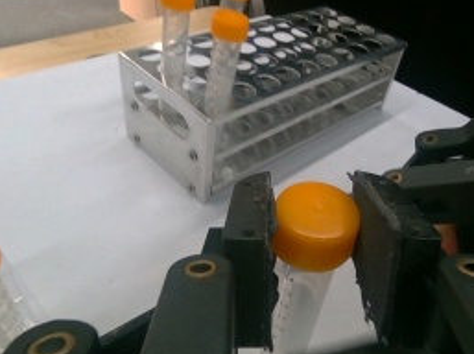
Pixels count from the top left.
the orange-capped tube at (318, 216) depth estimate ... 9.5 cm
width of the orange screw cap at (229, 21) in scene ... 1.9 cm
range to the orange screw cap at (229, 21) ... 21.8 cm
